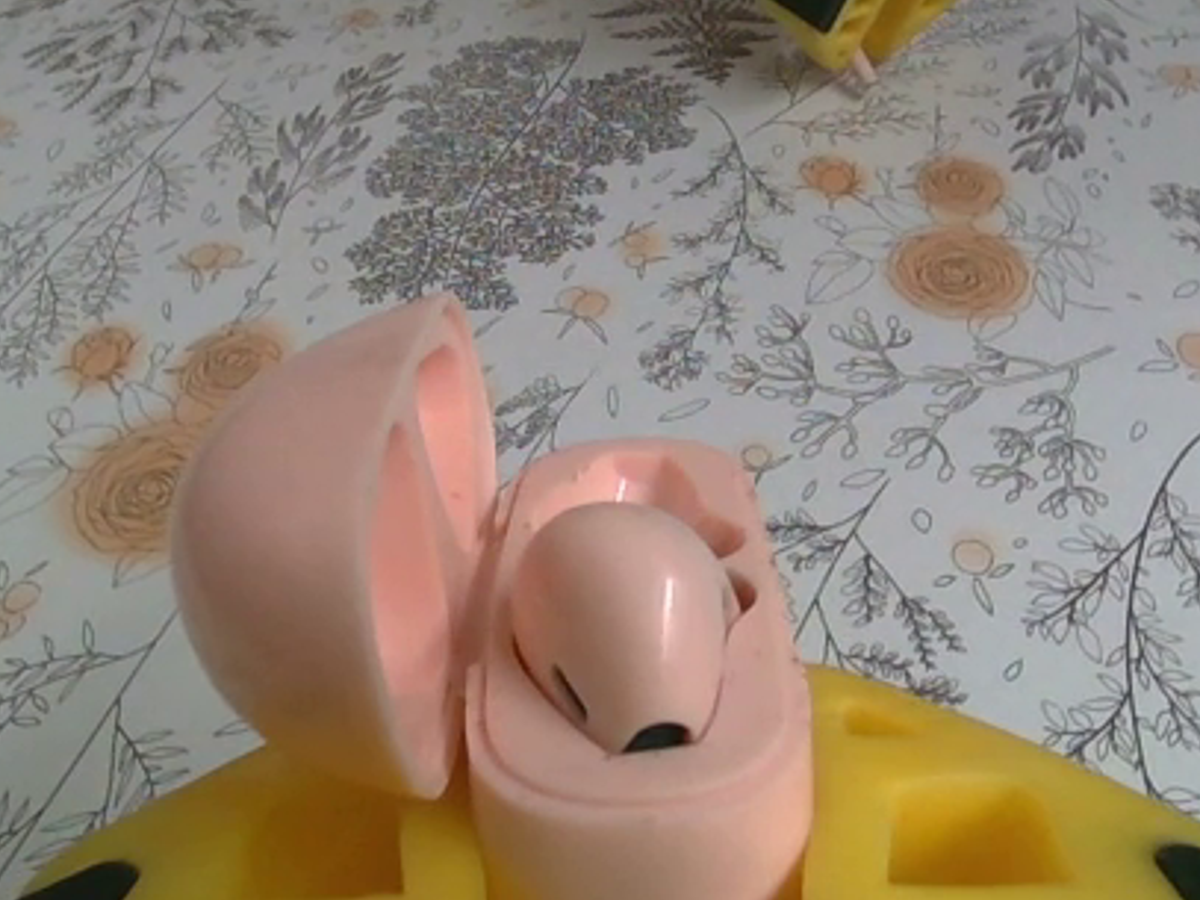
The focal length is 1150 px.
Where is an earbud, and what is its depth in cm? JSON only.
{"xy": [623, 606], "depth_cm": 6.4}
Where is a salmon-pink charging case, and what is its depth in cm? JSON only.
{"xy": [349, 541], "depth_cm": 5.9}
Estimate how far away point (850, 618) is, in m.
0.245
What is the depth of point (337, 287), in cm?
33.5
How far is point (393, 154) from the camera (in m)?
0.383
